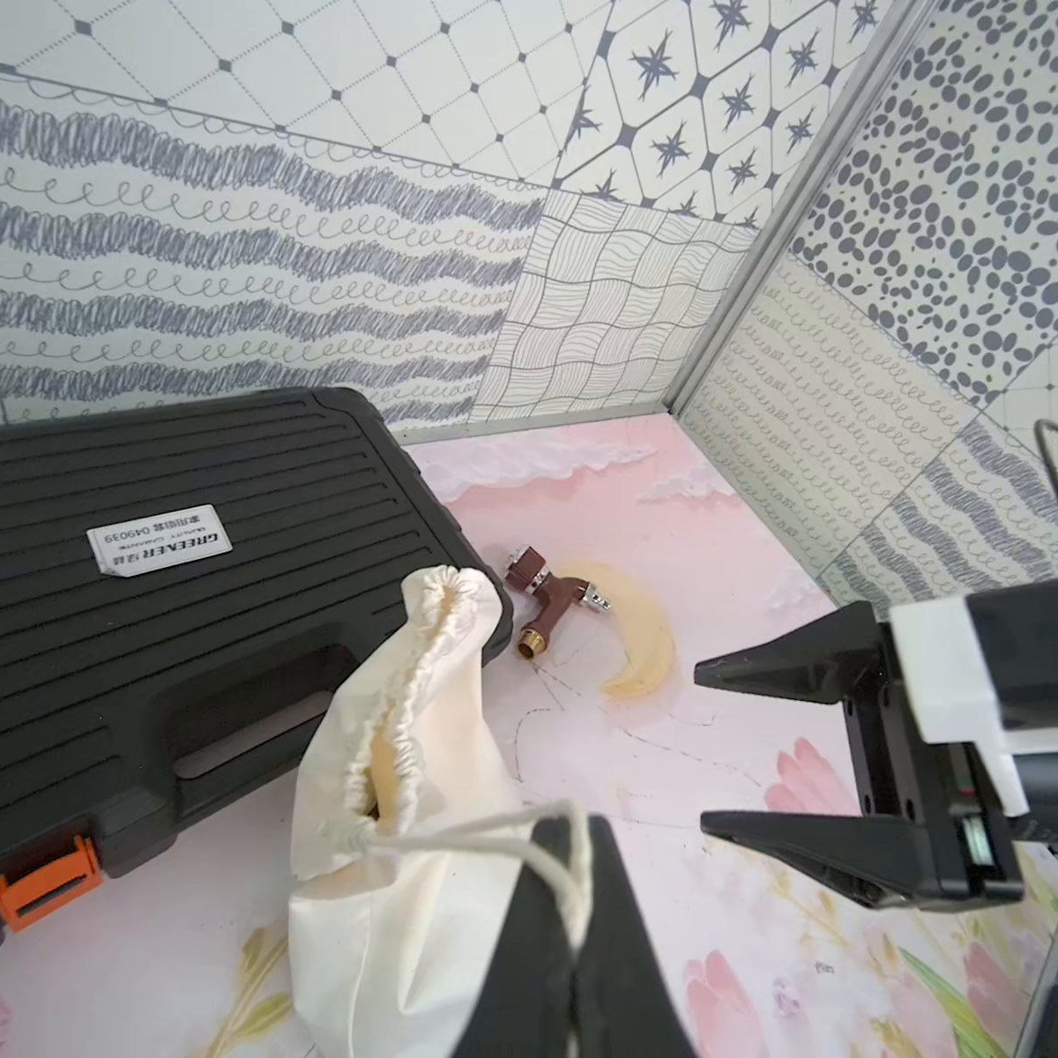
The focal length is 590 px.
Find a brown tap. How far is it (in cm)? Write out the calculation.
Location: (532, 578)
Edge pixels: (516, 553), (558, 619)
Apparent size = √((558 − 516)² + (619 − 553)²) = 78 px
Physical size ≈ 6.9 cm
Distance from the camera = focal length × physical size ÷ apparent size = 590 × 6.9 ÷ 78 = 52.2 cm
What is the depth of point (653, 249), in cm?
71.3
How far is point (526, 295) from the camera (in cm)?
64.3
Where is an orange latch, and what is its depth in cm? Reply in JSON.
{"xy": [63, 879], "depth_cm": 28.0}
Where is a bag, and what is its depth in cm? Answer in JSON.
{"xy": [374, 953], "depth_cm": 27.4}
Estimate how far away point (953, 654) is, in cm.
17.0
